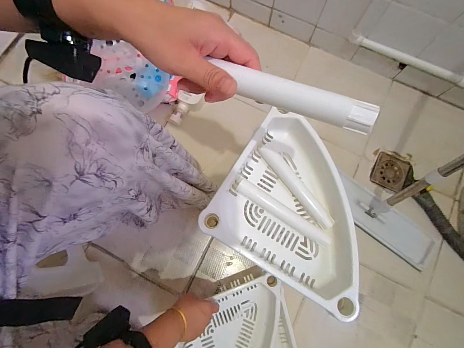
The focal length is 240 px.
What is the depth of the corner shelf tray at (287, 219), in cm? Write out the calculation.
Endpoints: (204, 208), (360, 310)
Actual span ≈ 32.7 cm
Span in the image = √((360 − 204)² + (310 − 208)²) = 186 px
Depth = focal length × actual span / span in the image = 240 × 32.7 / 186 = 42.2 cm
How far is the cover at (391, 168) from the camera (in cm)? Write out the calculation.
Endpoints: (373, 163), (414, 179)
Actual span ≈ 13.5 cm
Span in the image = √((414 − 373)² + (179 − 163)²) = 44 px
Depth = focal length × actual span / span in the image = 240 × 13.5 / 44 = 73.6 cm
